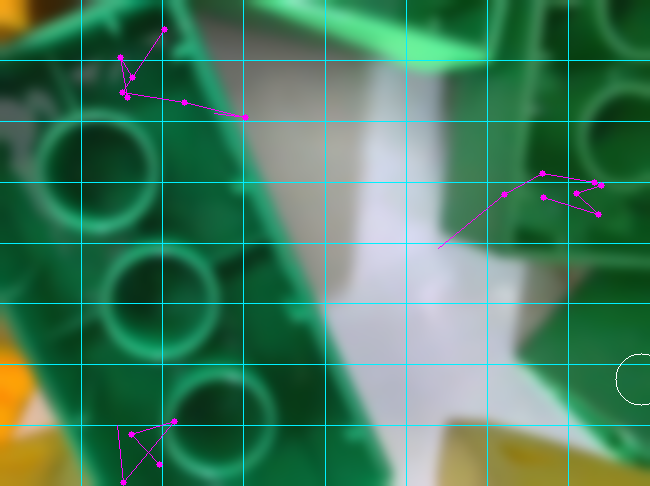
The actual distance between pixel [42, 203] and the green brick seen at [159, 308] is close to 2 cm.
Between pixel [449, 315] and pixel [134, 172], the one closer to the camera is pixel [134, 172].
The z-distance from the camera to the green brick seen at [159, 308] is 8 cm.
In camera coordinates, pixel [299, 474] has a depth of 9 cm.
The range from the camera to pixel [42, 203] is 8 cm.
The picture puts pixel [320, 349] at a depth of 8 cm.
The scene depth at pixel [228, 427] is 8 cm.
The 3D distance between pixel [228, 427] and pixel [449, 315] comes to 4 cm.
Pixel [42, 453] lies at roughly 8 cm from the camera.
